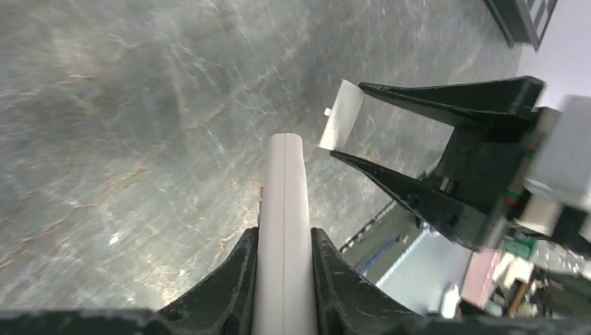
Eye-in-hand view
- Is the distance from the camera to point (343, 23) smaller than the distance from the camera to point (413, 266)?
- Yes.
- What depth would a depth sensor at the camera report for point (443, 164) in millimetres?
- 286 mm.
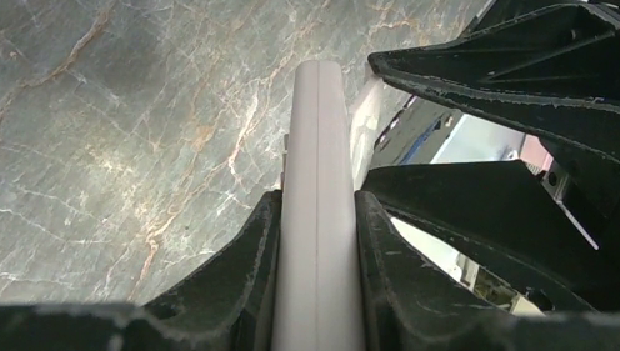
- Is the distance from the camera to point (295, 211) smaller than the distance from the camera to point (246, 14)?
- Yes.
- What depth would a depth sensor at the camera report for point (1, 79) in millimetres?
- 140 mm.
